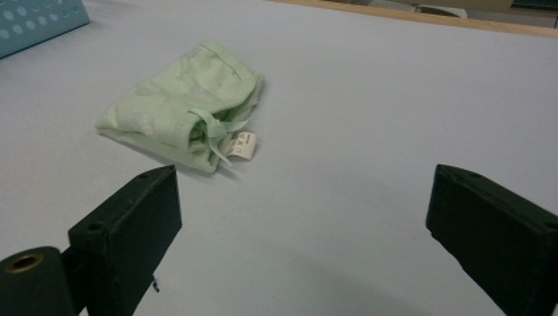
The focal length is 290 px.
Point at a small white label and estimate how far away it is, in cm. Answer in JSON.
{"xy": [244, 145], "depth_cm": 20.0}
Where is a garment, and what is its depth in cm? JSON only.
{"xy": [178, 109], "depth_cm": 19.0}
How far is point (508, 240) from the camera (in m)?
0.06
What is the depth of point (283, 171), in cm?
18.6
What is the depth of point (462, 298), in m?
0.13
